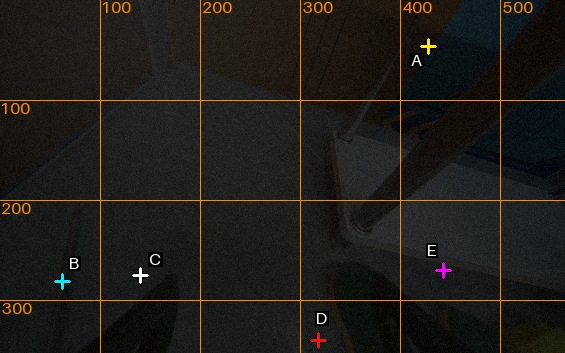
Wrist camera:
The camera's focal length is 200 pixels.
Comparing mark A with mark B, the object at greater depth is mark A.
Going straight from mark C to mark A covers 0.65 m.
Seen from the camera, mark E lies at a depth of 0.31 m.
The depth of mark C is 0.22 m.
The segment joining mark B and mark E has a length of 0.49 m.
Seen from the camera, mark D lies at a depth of 0.22 m.
